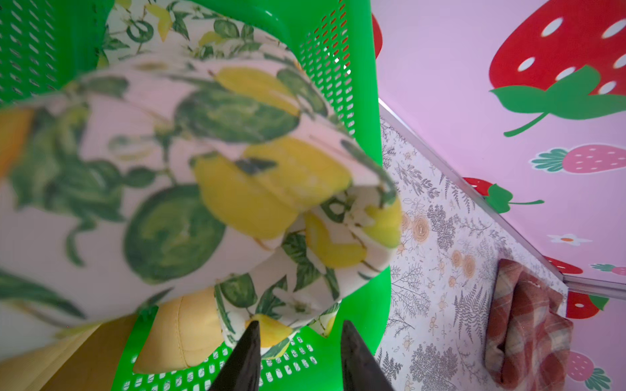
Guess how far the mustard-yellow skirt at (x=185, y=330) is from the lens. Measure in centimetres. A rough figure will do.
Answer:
Estimated at 15 centimetres.
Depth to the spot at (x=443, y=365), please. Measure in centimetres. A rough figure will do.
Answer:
The spot at (x=443, y=365) sits about 37 centimetres away.
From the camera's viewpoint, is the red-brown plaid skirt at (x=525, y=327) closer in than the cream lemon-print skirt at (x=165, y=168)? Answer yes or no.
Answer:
No
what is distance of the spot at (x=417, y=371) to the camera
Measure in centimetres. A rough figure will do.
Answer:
Estimated at 34 centimetres.
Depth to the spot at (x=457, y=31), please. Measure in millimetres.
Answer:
It's about 245 millimetres away.
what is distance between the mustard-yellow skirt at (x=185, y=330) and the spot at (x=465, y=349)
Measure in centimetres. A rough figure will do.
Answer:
Around 47 centimetres.
